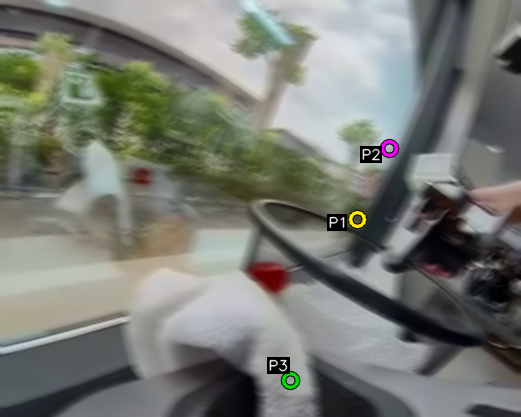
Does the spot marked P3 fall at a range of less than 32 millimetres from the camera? No.
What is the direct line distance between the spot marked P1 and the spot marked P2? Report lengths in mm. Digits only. 402
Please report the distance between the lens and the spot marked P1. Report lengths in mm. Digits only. 954
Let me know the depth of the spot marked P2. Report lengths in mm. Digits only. 891
